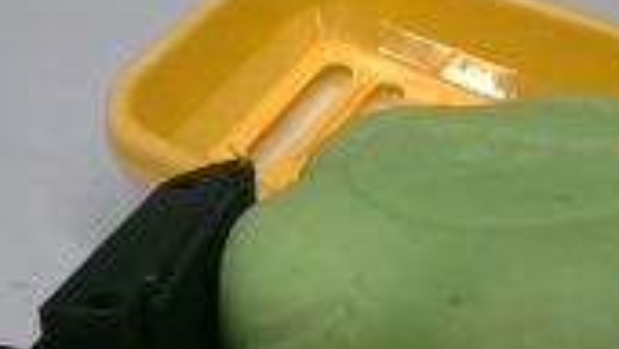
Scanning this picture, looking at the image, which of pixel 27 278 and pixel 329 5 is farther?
pixel 329 5

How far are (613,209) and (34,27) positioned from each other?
0.798 ft

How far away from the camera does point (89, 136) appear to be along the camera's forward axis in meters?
0.242

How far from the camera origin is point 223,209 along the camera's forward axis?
0.287 feet

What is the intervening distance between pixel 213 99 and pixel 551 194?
15.7 centimetres

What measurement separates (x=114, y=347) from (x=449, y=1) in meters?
0.165

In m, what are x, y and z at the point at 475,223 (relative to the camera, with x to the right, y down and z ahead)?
(0.015, 0.004, 0.071)

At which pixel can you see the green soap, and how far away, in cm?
[526,332], 6.1 cm

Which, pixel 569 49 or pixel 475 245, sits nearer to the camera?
pixel 475 245

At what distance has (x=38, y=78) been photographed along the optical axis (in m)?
0.261

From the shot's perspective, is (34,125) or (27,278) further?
(34,125)

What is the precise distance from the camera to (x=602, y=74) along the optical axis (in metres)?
0.194

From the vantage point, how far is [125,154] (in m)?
0.192

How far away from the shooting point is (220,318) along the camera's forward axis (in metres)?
0.081

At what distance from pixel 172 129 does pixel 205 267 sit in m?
0.134

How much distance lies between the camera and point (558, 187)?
74 millimetres

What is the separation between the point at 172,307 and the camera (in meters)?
0.073

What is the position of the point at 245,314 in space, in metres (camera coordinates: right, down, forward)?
(-0.006, 0.013, 0.077)
